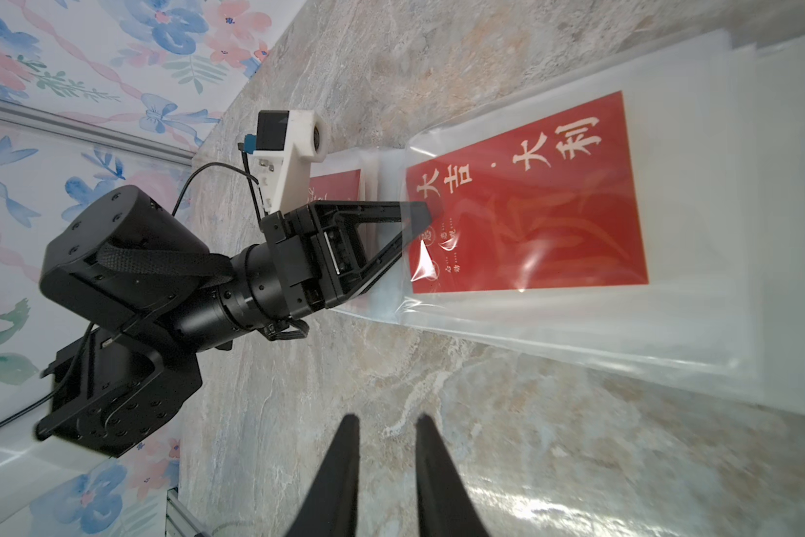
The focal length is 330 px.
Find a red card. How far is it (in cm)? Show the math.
Pixel: (532, 202)
Endpoints: (432, 216), (634, 187)
Apparent span = sqrt((634 - 432)^2 + (216 - 187)^2) = 204 px
Real span: about 12.3 cm
Distance = focal length * real span / apparent span = 330 * 12.3 / 204 = 19.9 cm
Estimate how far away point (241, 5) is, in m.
0.50
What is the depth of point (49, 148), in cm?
69.6
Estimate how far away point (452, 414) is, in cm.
24.9
